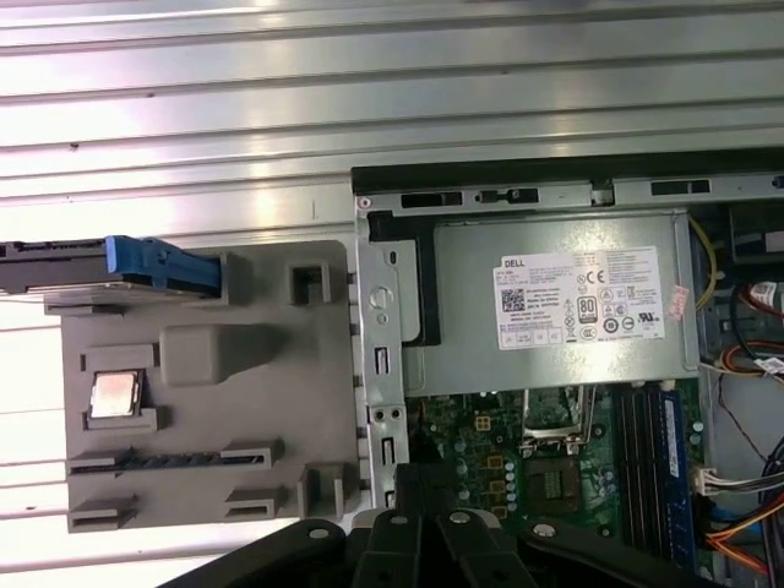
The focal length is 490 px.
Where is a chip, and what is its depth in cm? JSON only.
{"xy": [114, 395], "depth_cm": 35.5}
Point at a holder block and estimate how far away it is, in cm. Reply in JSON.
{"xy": [197, 369], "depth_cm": 23.0}
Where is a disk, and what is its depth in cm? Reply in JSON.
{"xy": [74, 276], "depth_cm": 22.1}
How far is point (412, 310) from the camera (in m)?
0.208
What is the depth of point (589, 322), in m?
0.222
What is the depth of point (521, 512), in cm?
35.6
